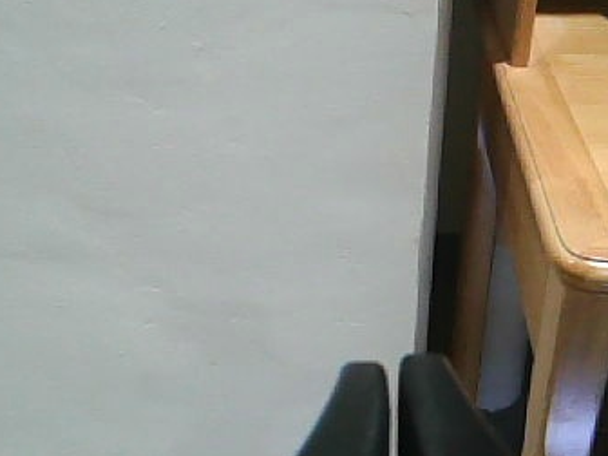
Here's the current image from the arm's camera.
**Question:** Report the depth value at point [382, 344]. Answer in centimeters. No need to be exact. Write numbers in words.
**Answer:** Ninety centimetres.

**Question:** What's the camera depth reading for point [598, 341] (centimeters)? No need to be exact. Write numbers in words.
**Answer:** Fifty-five centimetres.

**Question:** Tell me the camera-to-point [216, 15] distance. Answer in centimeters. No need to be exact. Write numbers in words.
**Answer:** Seventy-three centimetres.

